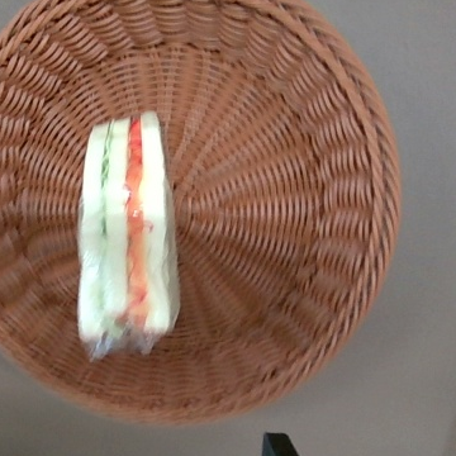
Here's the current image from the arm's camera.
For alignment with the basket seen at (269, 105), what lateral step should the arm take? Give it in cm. right by 8.8
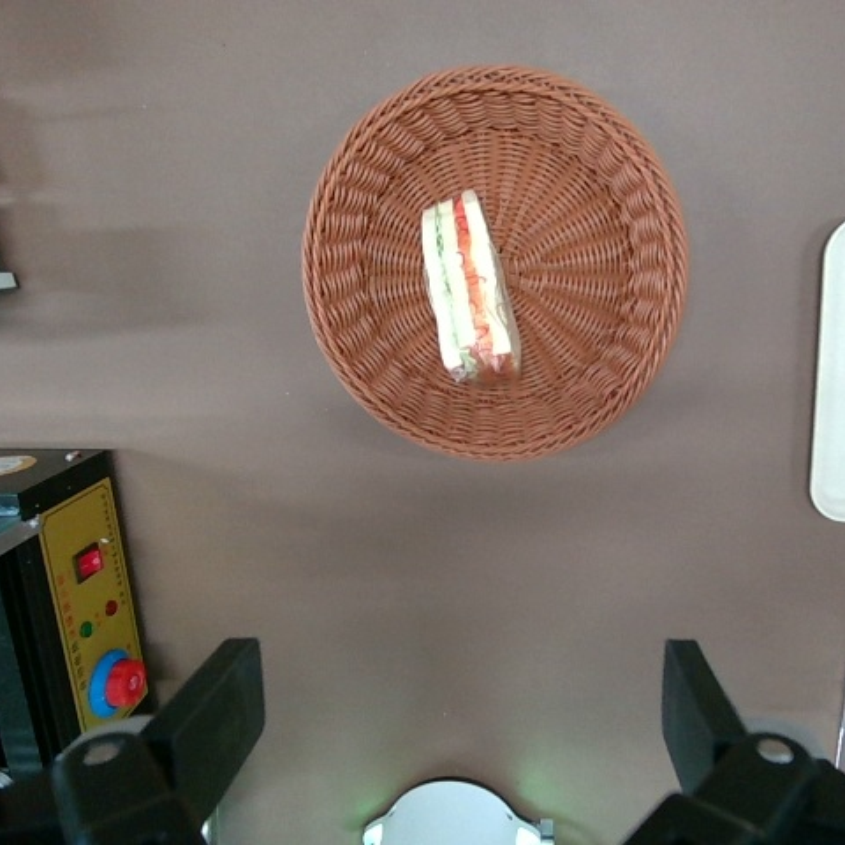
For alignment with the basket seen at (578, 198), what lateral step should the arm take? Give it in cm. right by 6.2
